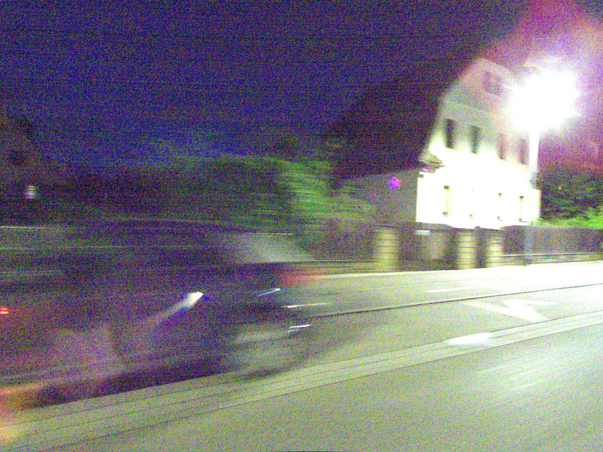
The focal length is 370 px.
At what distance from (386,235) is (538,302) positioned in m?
4.40

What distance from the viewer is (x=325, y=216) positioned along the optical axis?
10.1 metres

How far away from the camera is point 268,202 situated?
347 inches

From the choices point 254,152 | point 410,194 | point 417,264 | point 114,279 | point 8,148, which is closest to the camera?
point 114,279

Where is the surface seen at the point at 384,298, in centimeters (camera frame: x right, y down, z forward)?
(165, 138, 732)

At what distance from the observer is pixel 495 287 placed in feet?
29.5

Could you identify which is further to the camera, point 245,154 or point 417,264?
point 417,264

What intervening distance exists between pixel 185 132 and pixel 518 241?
42.9 ft

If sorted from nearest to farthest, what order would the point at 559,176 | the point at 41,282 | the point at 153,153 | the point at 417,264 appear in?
the point at 41,282 → the point at 153,153 → the point at 417,264 → the point at 559,176

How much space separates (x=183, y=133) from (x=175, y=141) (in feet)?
0.92

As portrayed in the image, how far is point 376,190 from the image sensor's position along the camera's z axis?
1884cm

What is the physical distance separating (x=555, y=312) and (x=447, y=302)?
1.93 meters

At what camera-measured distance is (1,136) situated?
1275 inches

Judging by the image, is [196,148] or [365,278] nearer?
[196,148]

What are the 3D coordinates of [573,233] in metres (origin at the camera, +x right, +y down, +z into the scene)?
(12.48, 0.32, 16.64)

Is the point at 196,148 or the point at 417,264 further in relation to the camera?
the point at 417,264

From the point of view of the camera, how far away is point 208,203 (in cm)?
835

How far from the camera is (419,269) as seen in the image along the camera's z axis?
1153 cm

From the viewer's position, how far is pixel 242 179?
8.62m

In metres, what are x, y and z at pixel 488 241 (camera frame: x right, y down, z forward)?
(6.91, 0.54, 13.47)

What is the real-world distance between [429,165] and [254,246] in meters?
14.1

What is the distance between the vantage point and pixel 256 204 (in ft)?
28.6

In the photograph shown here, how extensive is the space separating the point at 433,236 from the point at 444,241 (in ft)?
1.78
